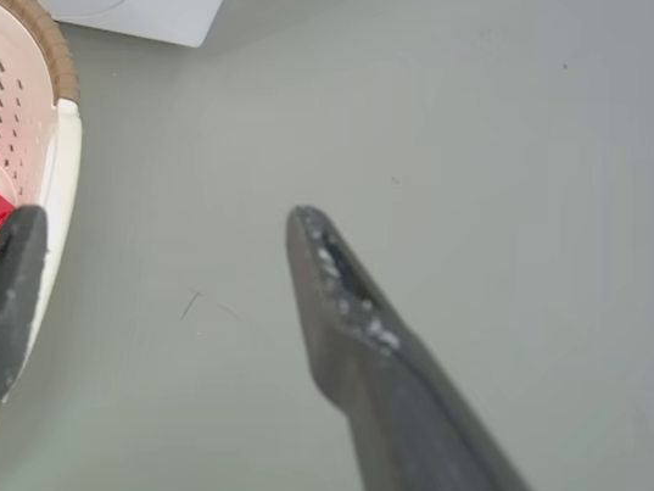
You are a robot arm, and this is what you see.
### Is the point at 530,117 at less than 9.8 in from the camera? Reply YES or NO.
NO

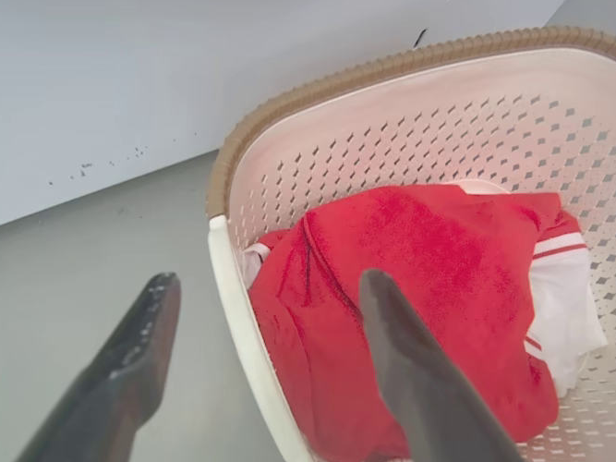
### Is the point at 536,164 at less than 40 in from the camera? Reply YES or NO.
YES

